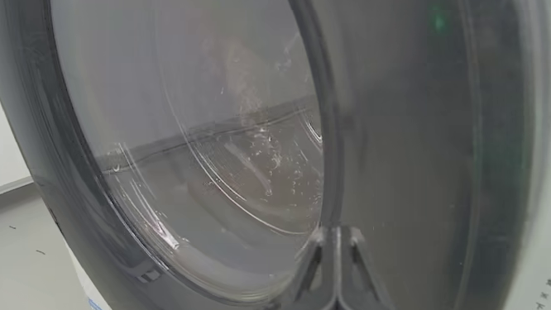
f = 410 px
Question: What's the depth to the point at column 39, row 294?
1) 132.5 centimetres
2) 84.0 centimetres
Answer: 2) 84.0 centimetres

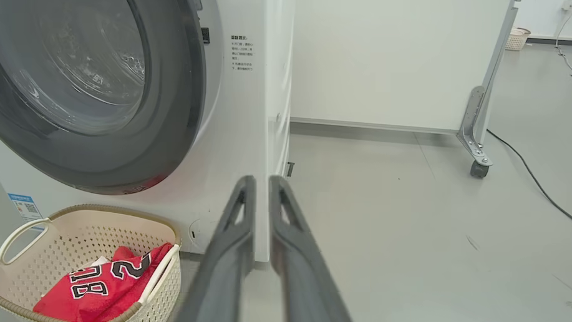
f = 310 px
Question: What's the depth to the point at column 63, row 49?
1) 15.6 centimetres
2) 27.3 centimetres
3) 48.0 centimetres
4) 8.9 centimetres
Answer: 3) 48.0 centimetres

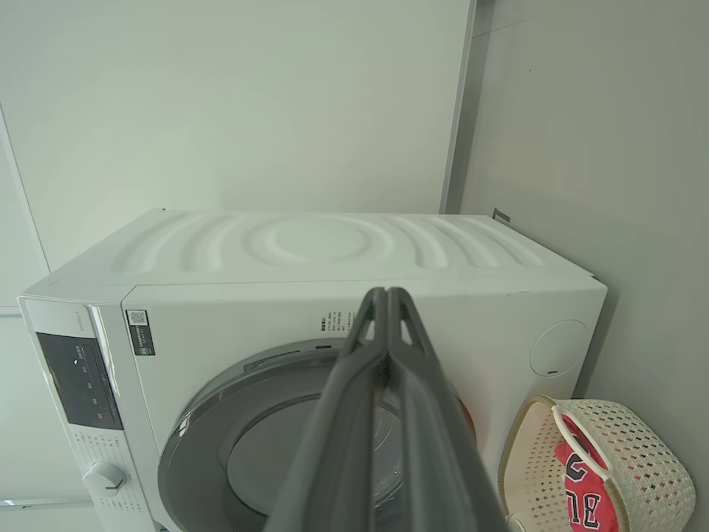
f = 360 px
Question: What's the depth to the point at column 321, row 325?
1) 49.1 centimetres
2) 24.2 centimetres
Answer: 1) 49.1 centimetres

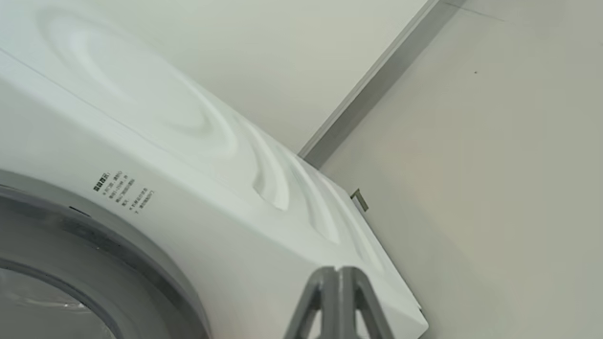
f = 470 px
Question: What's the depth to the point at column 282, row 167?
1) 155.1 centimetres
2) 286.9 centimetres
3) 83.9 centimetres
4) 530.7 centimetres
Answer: 3) 83.9 centimetres

